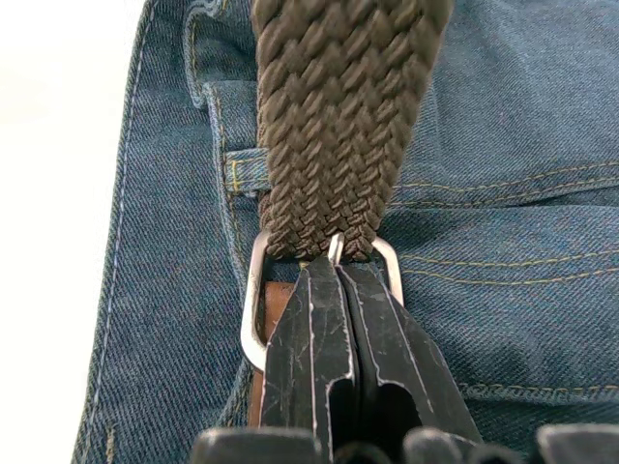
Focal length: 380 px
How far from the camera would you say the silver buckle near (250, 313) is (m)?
0.095
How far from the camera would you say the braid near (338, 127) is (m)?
0.071
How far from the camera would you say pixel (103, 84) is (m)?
0.151
